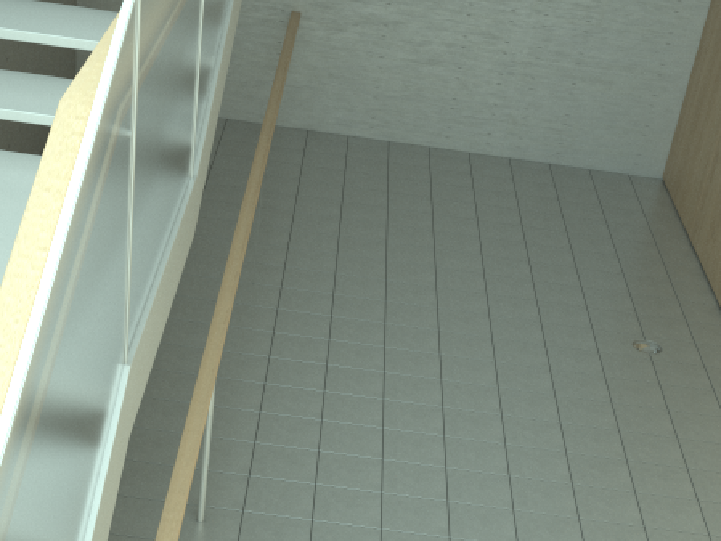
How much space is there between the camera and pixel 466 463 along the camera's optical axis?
6.94 meters

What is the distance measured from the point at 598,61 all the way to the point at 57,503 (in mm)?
8925

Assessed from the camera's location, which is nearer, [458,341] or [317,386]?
[317,386]

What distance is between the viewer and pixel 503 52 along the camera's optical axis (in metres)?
11.3

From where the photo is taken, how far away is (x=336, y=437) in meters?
7.00

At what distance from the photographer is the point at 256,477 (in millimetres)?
6538

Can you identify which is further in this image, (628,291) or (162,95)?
(628,291)

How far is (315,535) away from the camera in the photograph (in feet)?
20.2

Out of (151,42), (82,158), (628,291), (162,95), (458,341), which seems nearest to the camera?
(82,158)

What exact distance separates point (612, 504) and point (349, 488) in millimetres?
1326

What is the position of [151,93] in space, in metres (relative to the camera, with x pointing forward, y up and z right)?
(3.91, 0.45, -0.56)

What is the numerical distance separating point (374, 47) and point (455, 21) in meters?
0.63

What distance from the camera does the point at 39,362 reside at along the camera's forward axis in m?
2.60

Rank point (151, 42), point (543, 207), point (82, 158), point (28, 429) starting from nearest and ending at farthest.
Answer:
point (28, 429) < point (82, 158) < point (151, 42) < point (543, 207)

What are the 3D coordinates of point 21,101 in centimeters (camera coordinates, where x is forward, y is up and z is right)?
(555, 62, -130)

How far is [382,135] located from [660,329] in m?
3.47

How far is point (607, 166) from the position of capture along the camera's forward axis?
455 inches

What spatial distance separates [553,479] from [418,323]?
5.86 feet

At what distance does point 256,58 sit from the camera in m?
11.3

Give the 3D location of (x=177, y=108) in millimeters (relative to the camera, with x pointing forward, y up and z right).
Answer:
(4583, 487, -580)

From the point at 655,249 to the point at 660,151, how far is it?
1.62 metres

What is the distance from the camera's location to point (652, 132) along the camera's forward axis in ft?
37.6

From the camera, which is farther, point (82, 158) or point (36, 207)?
point (36, 207)
